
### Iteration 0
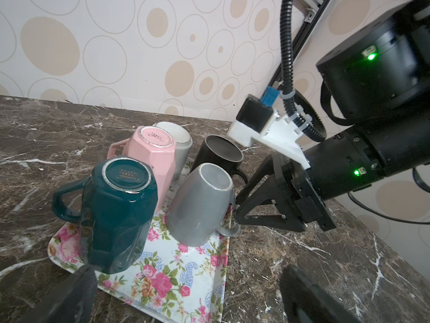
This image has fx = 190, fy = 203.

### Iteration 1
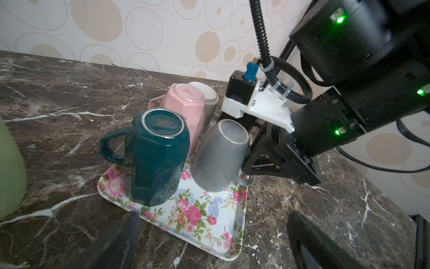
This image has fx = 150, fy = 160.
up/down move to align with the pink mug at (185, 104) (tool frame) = up by 25 mm
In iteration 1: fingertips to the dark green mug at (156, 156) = 93 mm
